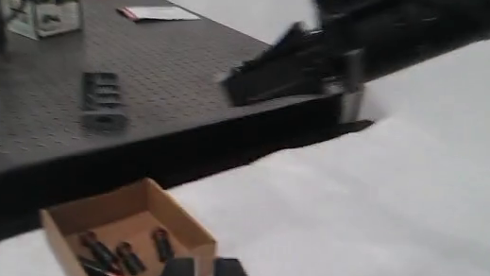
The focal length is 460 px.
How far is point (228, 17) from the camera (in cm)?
128.7
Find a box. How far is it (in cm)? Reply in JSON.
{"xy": [126, 214], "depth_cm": 62.4}
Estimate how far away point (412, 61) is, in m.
0.317
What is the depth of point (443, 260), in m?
0.600
